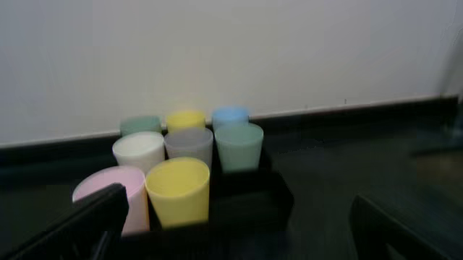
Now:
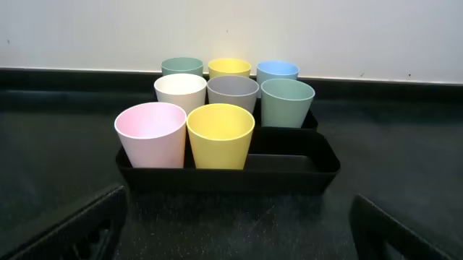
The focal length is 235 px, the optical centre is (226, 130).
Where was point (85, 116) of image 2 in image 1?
[42, 190]
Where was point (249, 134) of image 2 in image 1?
[206, 185]
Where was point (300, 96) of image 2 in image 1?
[252, 137]
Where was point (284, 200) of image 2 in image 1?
[251, 242]
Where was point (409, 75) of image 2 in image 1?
[345, 100]
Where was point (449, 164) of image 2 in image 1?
[390, 176]
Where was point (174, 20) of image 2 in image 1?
[127, 84]
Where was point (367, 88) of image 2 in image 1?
[313, 118]
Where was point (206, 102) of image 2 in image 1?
[166, 156]
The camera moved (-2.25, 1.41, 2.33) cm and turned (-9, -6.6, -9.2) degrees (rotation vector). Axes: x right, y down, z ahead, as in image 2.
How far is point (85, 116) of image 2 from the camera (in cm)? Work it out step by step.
Match in image 1: (42, 190)
Lens distortion: small
Without the rotation = (42, 190) rotated by (9, 6.6, 9.2) degrees = (81, 124)
Parallax in y = 124 - 116 = 8 px, too small to triangulate
Depth by eye ≈ 41.7 cm
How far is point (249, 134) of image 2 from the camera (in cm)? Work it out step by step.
Match in image 1: (206, 185)
Lens distortion: small
Without the rotation = (206, 185) rotated by (9, 6.6, 9.2) degrees = (228, 145)
Parallax in x = 228 - 249 = -21 px
Pixels from centre = 228 - 226 = 2 px
Depth = (focal length × move right - pixels from centre × move ahead) / parallax = (235 × (-2.25) - 2 × 2.33) / (-21) = (-528.75 - 4.66) / (-21) = -533.41 / (-21) = 25.4 cm
